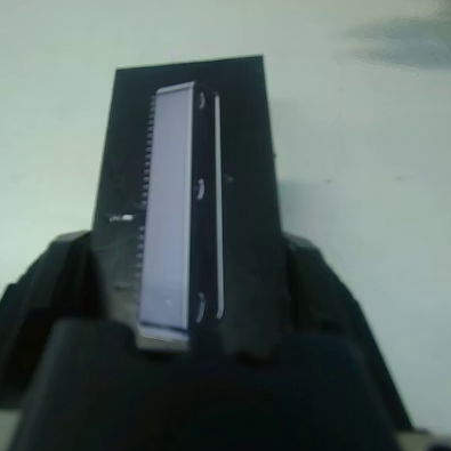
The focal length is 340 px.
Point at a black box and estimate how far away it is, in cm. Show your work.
Location: (188, 241)
Endpoints: (93, 221), (276, 204)
Span in the image = sqrt((276 - 93)^2 + (221 - 204)^2) = 184 px
Real span: about 5.6 cm
Distance from the camera = focal length * real span / span in the image = 340 * 5.6 / 184 = 10.3 cm
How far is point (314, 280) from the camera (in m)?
0.087
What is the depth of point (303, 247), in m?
0.098
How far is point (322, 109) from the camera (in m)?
0.200
